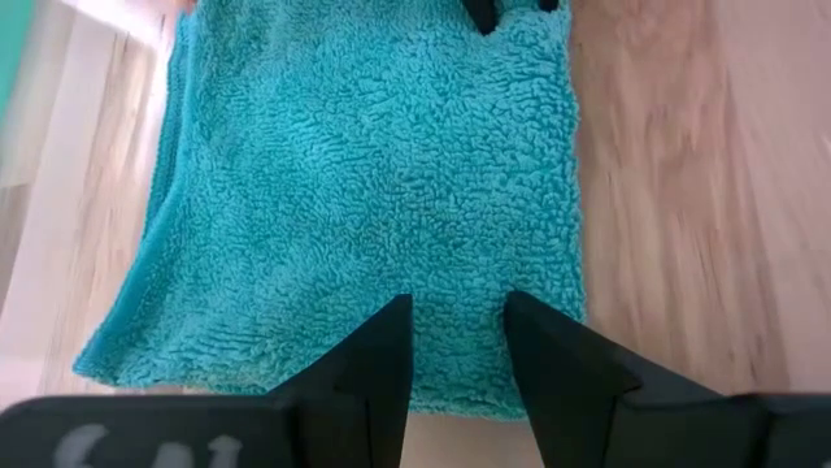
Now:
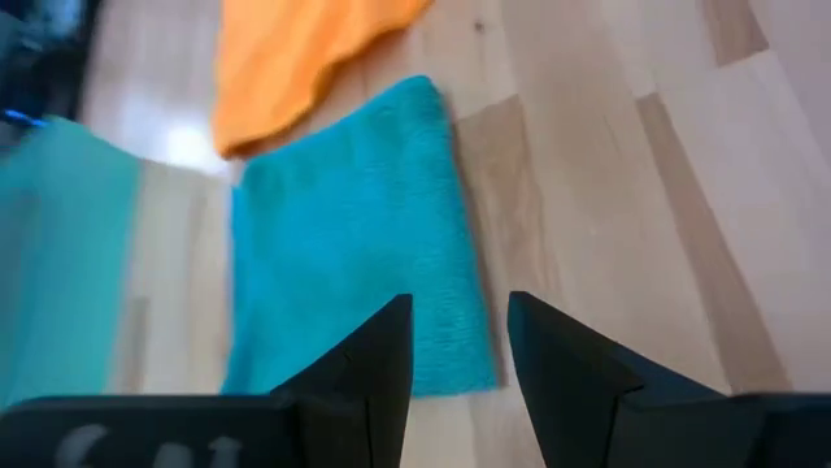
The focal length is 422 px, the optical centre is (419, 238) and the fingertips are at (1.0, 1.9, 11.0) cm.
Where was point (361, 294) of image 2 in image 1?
[366, 226]
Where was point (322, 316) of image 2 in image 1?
[294, 248]
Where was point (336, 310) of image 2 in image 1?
[320, 242]
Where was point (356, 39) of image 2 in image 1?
out of view
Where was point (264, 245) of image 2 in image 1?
[218, 115]
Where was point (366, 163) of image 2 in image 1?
[414, 22]
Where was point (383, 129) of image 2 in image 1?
out of view
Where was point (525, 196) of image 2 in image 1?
[698, 95]
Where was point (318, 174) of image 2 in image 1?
[327, 27]
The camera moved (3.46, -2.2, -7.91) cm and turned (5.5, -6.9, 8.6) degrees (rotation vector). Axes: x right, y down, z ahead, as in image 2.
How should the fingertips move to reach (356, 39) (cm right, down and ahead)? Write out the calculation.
In image 1: out of view, so can't triangulate
Depth ≈ 24.9 cm
Right of the camera = (x - centre x) × depth / focal length = (356 - 419) × 24.9 / 422 = -3.7 cm
Down from the camera = (y - centre y) × depth / focal length = (39 - 238) × 24.9 / 422 = -11.7 cm
Offset = (right, down, depth) - fingertips = (-3.7, -11.7, 24.9) - (1.0, 1.9, 11.0) = (-4.7, -13.6, 13.9) cm
Between the fingers? no
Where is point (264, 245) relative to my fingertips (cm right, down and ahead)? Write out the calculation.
In image 1: (218, 115)
Lens distortion: small
Without the rotation = (218, 115) rotated by (-5.5, 6.9, -8.6) degrees = (268, 188)
Shift in y = 188 - 245 = -57 px
Pixels from centre = 188 - 238 = -50 px
Depth = (focal length × move down - pixels from centre × move ahead) / shift = (422 × (-2.2) - (-50) × (-7.91)) / (-57) = (-928.4 - 395.5) / (-57) = -1323.9 / (-57) = 23.2 cm
Right of the camera = (x - centre x) × depth / focal length = (264 - 419) × 23.2 / 422 = -8.5 cm
Down from the camera = (y - centre y) × depth / focal length = (245 - 238) × 23.2 / 422 = 0.4 cm
Offset = (right, down, depth) - fingertips = (-8.5, 0.4, 23.2) - (1.0, 1.9, 11.0) = (-9.5, -1.5, 12.2) cm
Between the fingers? no
